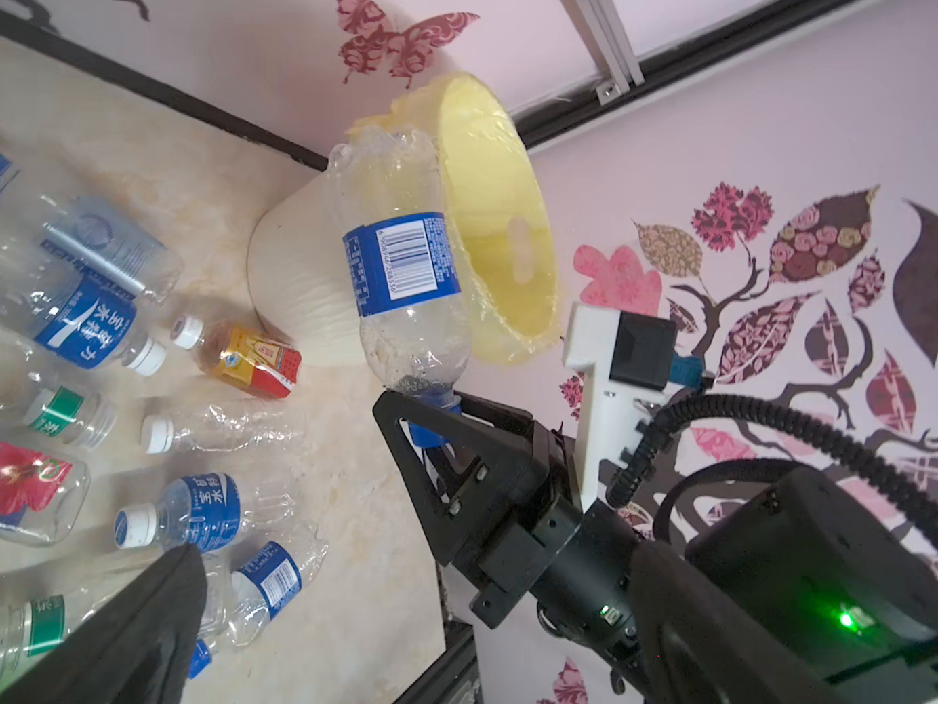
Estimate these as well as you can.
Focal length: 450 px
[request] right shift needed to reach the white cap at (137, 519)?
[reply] no
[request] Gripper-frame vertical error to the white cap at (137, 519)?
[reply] Shift 0.22m down.
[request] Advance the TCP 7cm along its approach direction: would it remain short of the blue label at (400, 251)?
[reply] yes
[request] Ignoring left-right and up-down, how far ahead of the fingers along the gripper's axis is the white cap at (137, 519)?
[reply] Roughly 0.20m ahead of the tips.
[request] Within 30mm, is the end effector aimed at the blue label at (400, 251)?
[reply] yes
